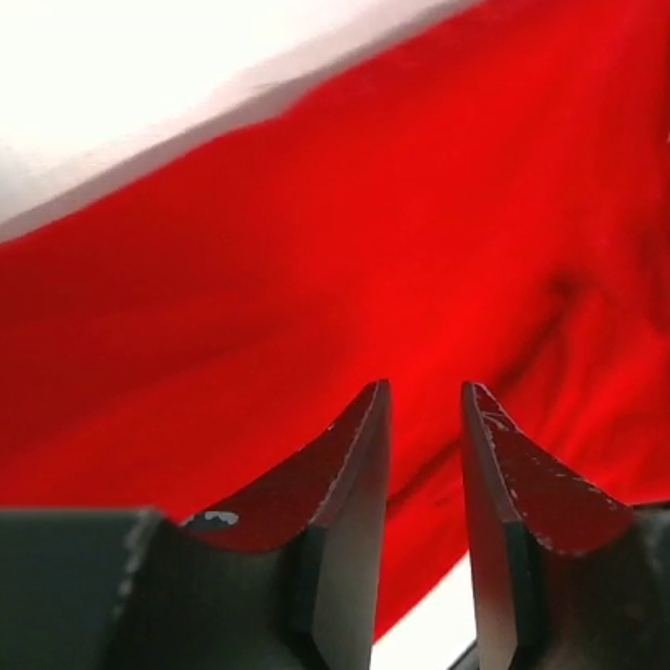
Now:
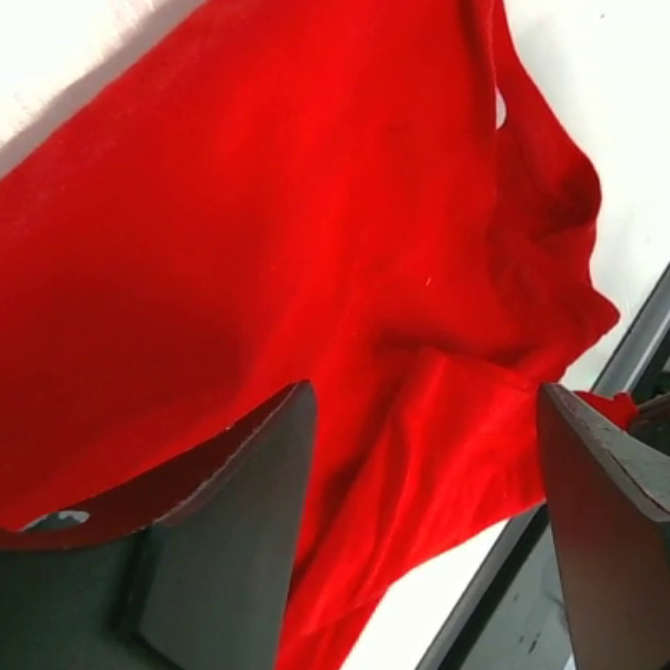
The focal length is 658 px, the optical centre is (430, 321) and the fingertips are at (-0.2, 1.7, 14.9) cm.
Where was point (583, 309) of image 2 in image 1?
out of view
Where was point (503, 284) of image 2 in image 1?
[646, 276]
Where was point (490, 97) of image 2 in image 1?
out of view
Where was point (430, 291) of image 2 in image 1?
[593, 259]
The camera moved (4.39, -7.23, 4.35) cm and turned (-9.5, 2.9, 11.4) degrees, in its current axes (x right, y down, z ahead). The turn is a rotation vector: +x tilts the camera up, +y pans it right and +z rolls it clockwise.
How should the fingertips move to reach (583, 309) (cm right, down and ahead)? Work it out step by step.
In image 1: out of view, so can't triangulate
Estimated depth ≈ 28.0 cm
Right of the camera = (x − centre x) × depth ÷ focal length = (583 − 430) × 28.0 ÷ 658 = 6.5 cm
Down from the camera = (y − centre y) × depth ÷ focal length = (309 − 321) × 28.0 ÷ 658 = -0.5 cm
From the fingertips = (right, down, depth) − fingertips = (6.5, -0.5, 28.0) − (-0.2, 1.7, 14.9) = (6.7, -2.2, 13.1) cm
If I closed now, would that point be between the fingertips? no
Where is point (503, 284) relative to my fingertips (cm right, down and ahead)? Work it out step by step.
In image 1: (646, 276)
Lens distortion: small
With the camera's turn undone = (646, 276) rotated by (9.5, -2.9, -11.4) degrees = (592, 127)
Disparity in y = 127 − 284 = -157 px
Pixels from centre = 127 − 321 = -194 px
Depth = (focal length × move down − pixels from centre × move ahead) ÷ disparity = (658 × (-7.23) − (-194) × 4.35) ÷ (-157) = (-4757.34 − (-843.9)) ÷ (-157) = -3913.44 ÷ (-157) = 24.9 cm
Right of the camera = (x − centre x) × depth ÷ focal length = (503 − 430) × 24.9 ÷ 658 = 2.8 cm
Down from the camera = (y − centre y) × depth ÷ focal length = (284 − 321) × 24.9 ÷ 658 = -1.4 cm
From the fingertips = (right, down, depth) − fingertips = (2.8, -1.4, 24.9) − (-0.2, 1.7, 14.9) = (3.0, -3.1, 10.0) cm
If I closed now, would that point be between the fingertips? no
